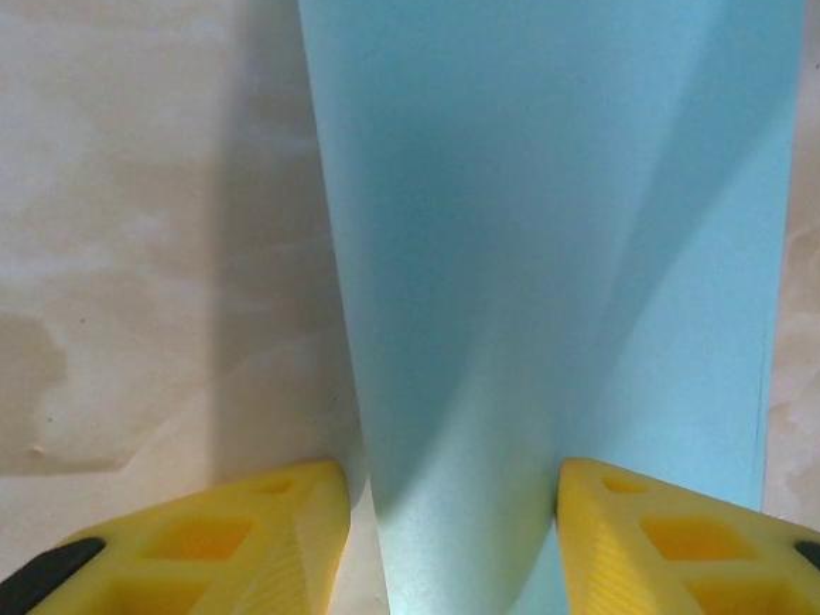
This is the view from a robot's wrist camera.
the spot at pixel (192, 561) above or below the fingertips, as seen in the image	below
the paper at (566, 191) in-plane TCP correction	1.9 cm to the right; 4.5 cm up
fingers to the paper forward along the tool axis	1.9 cm
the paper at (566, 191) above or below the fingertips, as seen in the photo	above
